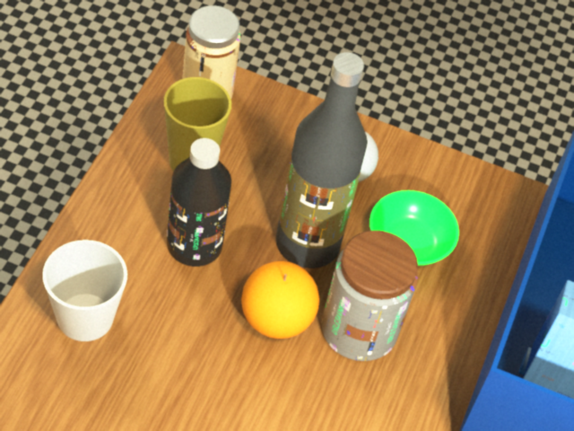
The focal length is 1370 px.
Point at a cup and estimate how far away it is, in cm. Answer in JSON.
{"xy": [84, 286], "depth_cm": 148.2}
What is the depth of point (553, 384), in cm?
139.5
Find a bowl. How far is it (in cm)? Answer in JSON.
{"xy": [417, 224], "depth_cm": 160.1}
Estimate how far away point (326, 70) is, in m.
2.923
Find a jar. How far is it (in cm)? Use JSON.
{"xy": [369, 294], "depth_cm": 138.4}
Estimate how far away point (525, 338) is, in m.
1.526
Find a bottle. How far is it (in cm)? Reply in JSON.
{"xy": [324, 171], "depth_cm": 141.0}
